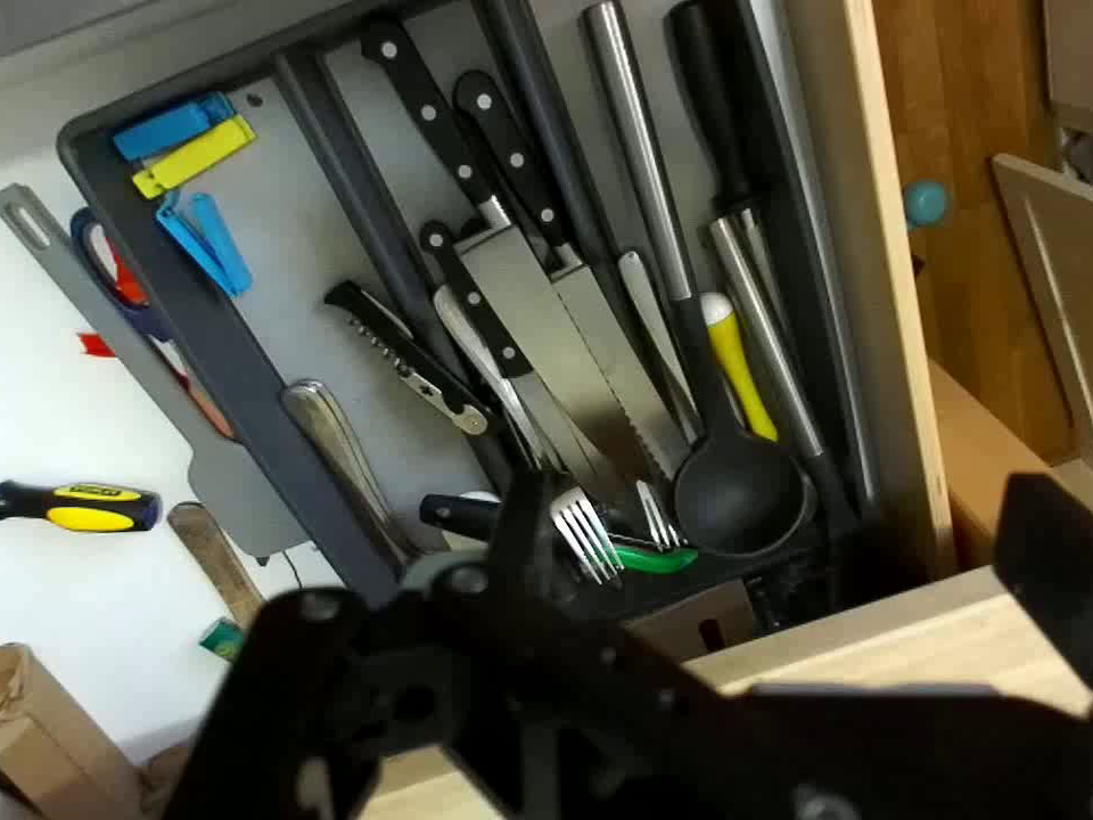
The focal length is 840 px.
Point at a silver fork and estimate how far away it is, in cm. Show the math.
Location: (574, 514)
Endpoints: (561, 493), (608, 577)
Span in the image = √((608 - 561)² + (577 - 493)²) = 96 px
Real span ≈ 6.4 cm
Depth = focal length × real span / span in the image = 840 × 6.4 / 96 = 56.0 cm
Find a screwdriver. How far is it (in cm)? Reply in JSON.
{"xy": [88, 508], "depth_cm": 51.7}
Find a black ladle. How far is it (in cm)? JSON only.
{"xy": [740, 497], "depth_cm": 54.7}
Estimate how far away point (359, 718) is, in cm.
10.8
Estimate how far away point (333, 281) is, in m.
0.479
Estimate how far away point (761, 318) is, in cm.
49.1
